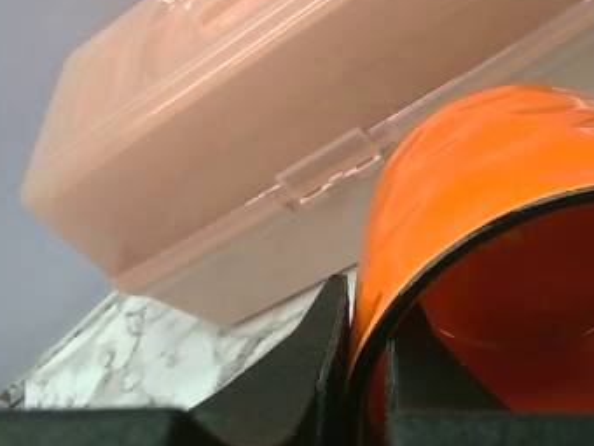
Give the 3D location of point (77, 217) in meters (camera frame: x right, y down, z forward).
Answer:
(-0.152, -0.004, 0.509)

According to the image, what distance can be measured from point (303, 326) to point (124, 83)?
0.423 m

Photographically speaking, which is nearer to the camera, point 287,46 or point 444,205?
point 444,205

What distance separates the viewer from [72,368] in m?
0.757

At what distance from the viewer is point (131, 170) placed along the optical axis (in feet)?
1.579

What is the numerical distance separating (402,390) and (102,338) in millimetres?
707

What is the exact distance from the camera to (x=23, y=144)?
68.6 cm

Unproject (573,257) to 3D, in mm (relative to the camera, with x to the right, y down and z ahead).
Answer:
(70, 9, 165)

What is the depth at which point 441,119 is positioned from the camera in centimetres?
16.1

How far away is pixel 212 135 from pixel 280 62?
2.78 inches

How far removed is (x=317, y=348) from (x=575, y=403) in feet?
0.292

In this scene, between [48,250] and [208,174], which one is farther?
[48,250]

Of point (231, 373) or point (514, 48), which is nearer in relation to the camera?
point (514, 48)

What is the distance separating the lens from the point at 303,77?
43.1 cm

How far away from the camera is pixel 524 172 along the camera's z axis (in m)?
0.109

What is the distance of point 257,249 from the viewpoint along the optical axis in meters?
0.527

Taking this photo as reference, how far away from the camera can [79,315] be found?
2.678 ft

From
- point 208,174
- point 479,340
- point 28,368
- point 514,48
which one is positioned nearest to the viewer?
point 479,340

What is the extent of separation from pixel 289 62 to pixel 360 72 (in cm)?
4.5

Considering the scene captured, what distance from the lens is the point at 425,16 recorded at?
40.0 centimetres

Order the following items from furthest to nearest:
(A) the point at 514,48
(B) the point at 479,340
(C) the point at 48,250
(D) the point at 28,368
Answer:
(D) the point at 28,368 > (C) the point at 48,250 > (A) the point at 514,48 > (B) the point at 479,340

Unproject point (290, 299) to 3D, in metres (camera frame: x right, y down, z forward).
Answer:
(-0.004, 0.065, 0.593)

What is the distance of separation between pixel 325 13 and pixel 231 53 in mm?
69
